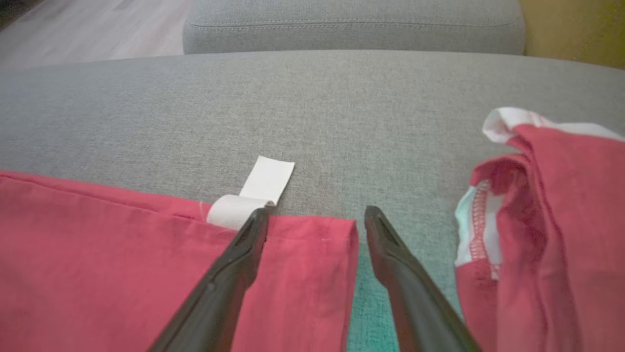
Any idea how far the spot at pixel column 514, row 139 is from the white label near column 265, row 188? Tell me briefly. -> About 124 mm apart.
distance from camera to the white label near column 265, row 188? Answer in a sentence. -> It's roughly 144 mm from the lens.
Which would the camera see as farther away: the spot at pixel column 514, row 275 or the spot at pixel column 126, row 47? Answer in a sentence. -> The spot at pixel column 126, row 47 sits farther back.
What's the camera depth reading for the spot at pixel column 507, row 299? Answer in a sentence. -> It's roughly 84 mm from the lens.
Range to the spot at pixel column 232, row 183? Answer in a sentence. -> The camera is 148 mm from the spot at pixel column 232, row 183.
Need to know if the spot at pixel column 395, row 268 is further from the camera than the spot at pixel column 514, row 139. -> No
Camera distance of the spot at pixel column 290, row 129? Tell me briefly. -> Maybe 171 mm.
